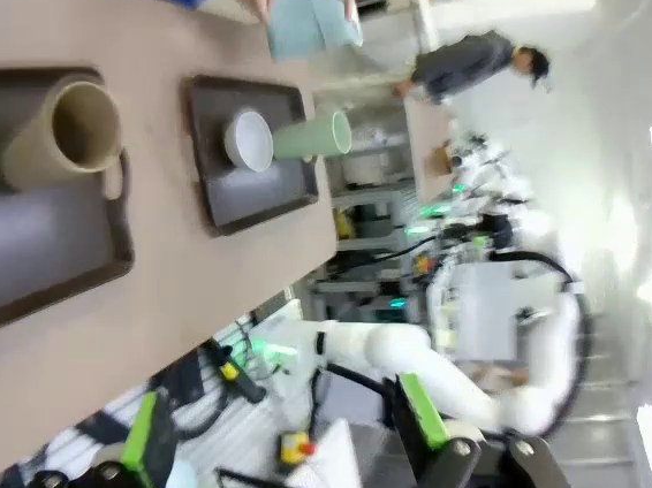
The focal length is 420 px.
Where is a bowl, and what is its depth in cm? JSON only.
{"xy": [248, 138], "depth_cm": 76.7}
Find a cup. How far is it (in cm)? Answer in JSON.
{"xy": [324, 135], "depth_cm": 79.9}
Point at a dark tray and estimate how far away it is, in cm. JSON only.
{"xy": [35, 248], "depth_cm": 42.3}
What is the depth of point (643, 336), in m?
2.790
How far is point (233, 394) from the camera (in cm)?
93.5
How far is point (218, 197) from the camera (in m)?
0.729
